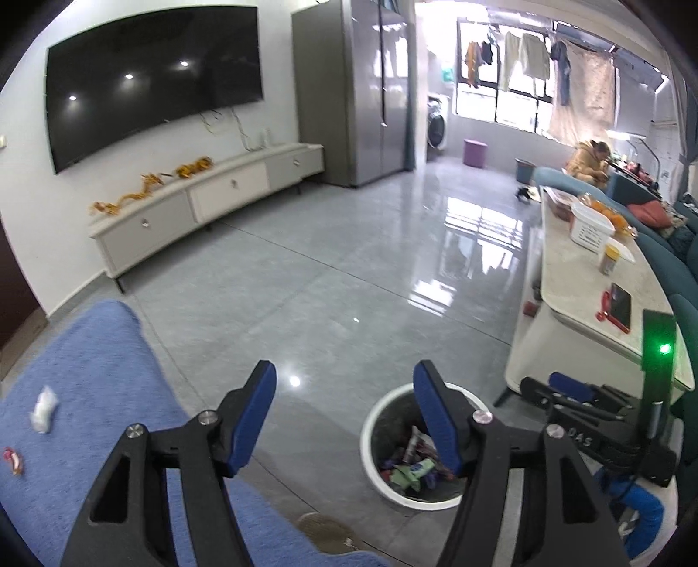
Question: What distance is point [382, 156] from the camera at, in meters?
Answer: 2.16m.

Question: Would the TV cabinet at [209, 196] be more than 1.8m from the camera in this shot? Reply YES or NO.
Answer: NO.

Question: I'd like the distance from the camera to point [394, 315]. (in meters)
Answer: 0.98m.

